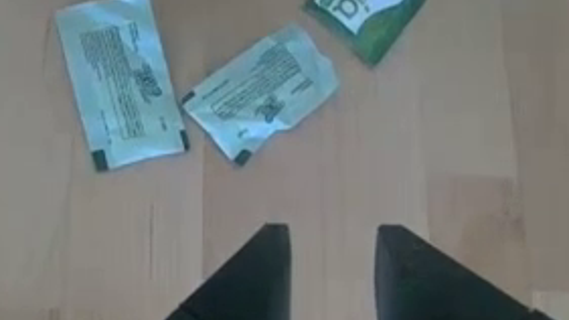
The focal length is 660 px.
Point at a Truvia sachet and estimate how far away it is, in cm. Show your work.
Pixel: (134, 128)
Opposite edges: (100, 1), (142, 159)
Span in the image = √((142 - 100)² + (159 - 1)²) = 163 px
True span ≈ 6.1 cm
Distance = focal length · true span / span in the image = 660 · 6.1 / 163 = 24.7 cm
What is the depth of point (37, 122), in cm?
22.4
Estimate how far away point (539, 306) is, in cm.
27.3
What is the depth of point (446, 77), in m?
0.286
